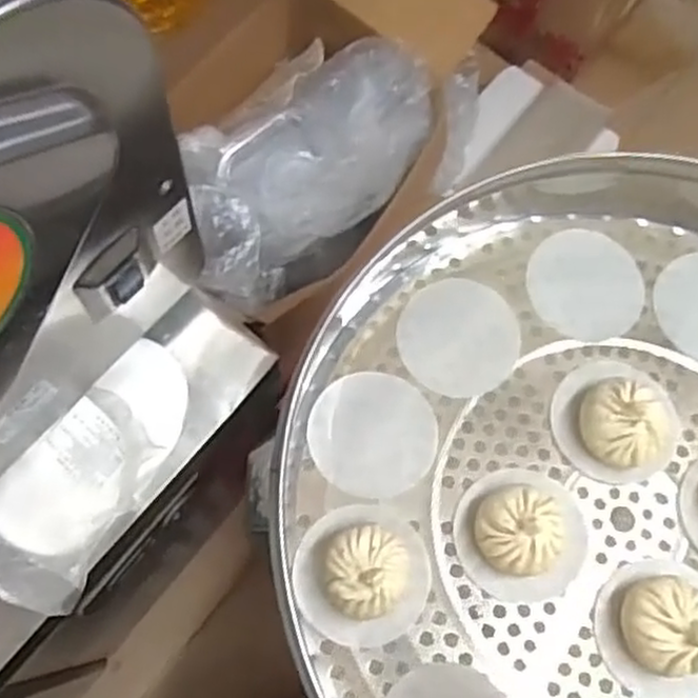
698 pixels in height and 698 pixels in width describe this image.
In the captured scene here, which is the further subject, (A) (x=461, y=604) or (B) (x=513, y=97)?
(B) (x=513, y=97)

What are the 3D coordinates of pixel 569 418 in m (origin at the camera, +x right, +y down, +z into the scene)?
(0.168, 0.053, 0.595)

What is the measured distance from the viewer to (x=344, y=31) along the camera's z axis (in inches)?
41.25

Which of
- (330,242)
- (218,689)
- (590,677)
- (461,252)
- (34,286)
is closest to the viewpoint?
(34,286)

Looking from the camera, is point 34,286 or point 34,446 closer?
point 34,286

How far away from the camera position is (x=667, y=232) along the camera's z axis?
652mm

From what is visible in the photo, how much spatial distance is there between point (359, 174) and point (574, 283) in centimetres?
34.5

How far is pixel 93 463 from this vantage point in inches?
21.78

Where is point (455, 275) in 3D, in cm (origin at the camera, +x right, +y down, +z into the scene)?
(8.7, -6.0, 63.6)

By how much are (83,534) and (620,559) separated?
0.38 meters

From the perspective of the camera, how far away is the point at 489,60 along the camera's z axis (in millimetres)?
1436

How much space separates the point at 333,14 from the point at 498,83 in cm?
37.9

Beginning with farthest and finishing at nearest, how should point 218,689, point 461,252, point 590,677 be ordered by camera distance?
point 218,689 > point 461,252 > point 590,677

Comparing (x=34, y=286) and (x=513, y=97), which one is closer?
(x=34, y=286)

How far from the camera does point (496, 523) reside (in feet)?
1.76

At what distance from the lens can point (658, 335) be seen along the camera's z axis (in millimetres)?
625

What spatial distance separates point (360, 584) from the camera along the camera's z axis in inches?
19.81

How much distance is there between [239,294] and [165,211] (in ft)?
1.24

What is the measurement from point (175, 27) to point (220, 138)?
140 mm

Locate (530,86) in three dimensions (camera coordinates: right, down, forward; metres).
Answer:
(0.299, -0.434, 1.292)

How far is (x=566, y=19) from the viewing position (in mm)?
1237

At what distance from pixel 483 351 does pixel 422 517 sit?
139 mm

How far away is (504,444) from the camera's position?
591 mm
